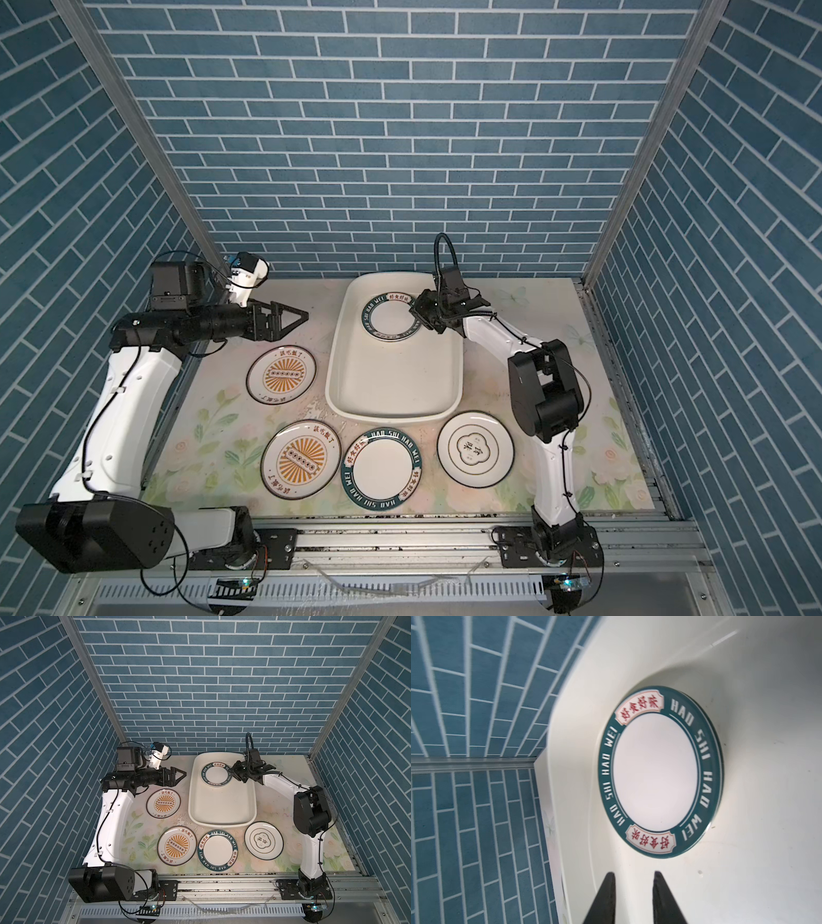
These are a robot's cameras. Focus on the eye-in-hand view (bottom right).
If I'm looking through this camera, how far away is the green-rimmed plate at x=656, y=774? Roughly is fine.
Relative to the camera, the green-rimmed plate at x=656, y=774 sits at a depth of 8 inches.
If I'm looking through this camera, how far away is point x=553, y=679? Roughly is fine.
Relative to the camera, point x=553, y=679 sits at a depth of 14 inches.
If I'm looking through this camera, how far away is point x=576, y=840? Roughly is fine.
Relative to the camera, point x=576, y=840 sits at a depth of 11 inches.
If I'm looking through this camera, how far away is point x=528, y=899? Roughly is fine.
Relative to the camera, point x=528, y=899 sits at a depth of 23 inches.
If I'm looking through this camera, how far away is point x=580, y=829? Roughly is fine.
Relative to the camera, point x=580, y=829 sits at a depth of 11 inches.
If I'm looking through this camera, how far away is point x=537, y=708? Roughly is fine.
Relative to the camera, point x=537, y=708 sits at a depth of 17 inches.
